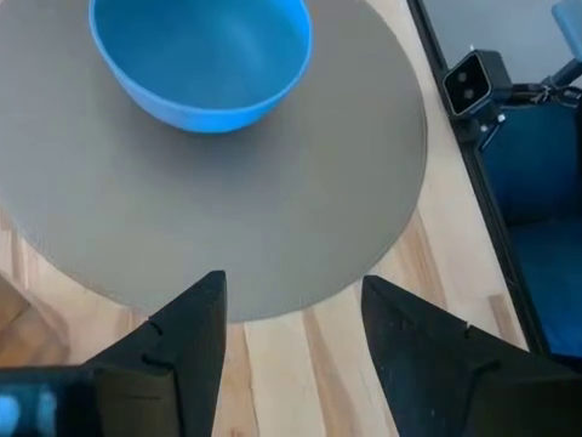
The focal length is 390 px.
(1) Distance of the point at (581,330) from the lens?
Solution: around 571 mm
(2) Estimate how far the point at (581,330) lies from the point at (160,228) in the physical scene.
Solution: around 597 mm
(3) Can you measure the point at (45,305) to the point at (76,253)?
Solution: around 39 mm
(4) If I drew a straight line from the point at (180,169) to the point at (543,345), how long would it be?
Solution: around 335 mm
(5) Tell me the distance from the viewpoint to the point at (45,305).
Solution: around 246 mm
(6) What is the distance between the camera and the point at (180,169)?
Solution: around 300 mm
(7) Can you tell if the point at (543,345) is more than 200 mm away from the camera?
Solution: yes
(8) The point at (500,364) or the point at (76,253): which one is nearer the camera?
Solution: the point at (500,364)
